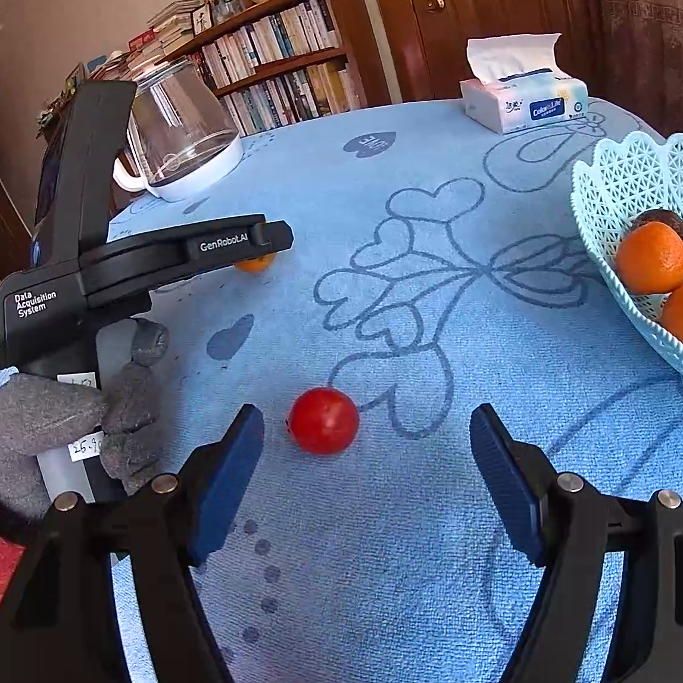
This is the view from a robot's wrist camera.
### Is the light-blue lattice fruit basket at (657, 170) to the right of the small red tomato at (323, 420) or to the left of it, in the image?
right

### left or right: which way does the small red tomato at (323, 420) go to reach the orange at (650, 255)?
right

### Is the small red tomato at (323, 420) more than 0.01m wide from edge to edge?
yes

